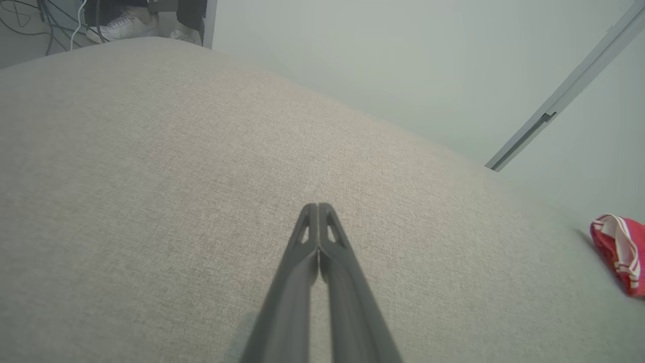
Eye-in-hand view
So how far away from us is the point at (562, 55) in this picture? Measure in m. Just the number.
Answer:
0.591
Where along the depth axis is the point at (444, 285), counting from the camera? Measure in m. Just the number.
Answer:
0.218
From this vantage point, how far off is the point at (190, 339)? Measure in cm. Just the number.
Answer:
14.1
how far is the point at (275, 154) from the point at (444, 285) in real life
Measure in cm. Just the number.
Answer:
20.2
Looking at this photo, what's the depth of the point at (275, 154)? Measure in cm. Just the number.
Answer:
26.1
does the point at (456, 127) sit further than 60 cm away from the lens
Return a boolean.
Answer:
True
